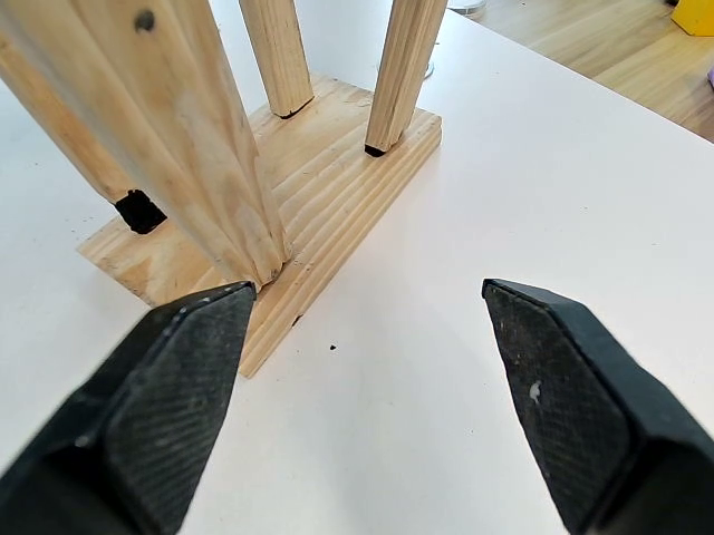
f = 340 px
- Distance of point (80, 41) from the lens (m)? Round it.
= 0.06
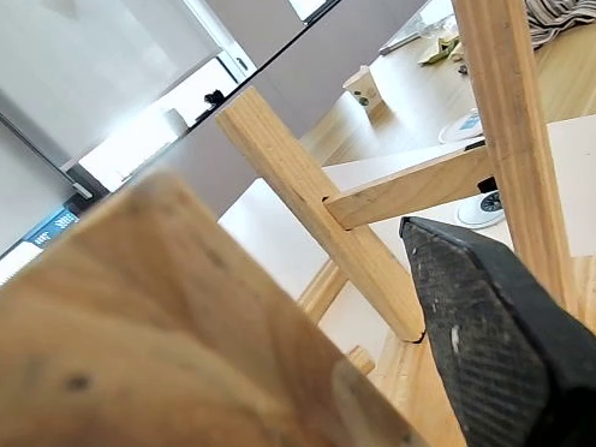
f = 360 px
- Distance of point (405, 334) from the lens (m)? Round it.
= 0.27
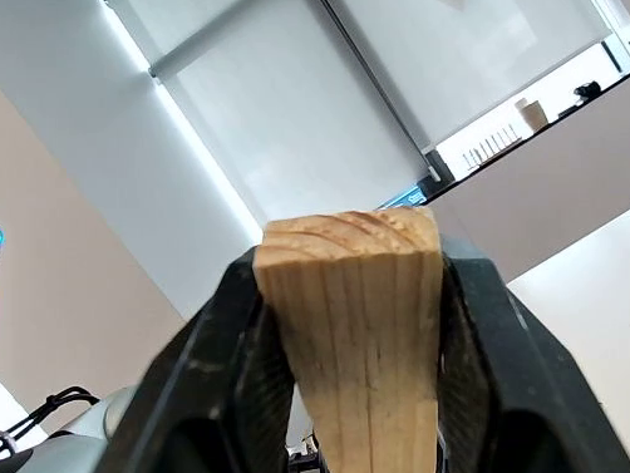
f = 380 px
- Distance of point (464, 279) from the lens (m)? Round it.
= 0.07
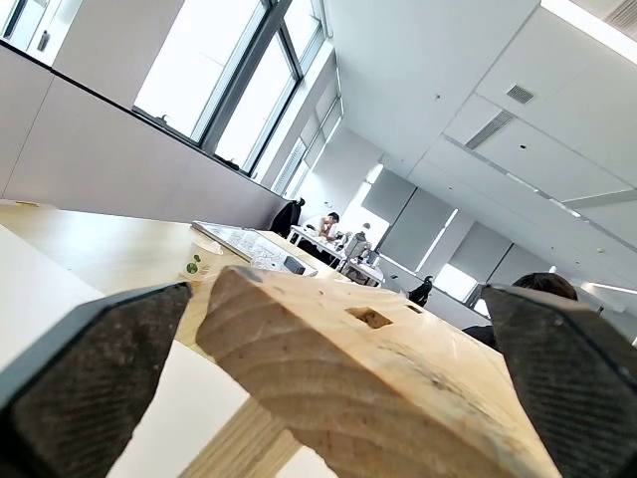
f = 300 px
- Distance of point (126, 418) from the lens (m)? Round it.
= 0.06
